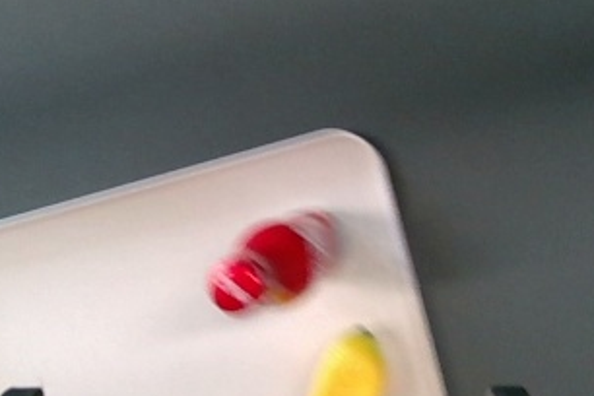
<question>Answer with the object that is smaller in real life, the bottle or the tray seen at x=74, y=299.</question>
<answer>bottle</answer>
<question>right or left: where does the tray seen at x=74, y=299 have to go to get to the bottle?</question>
<answer>right</answer>
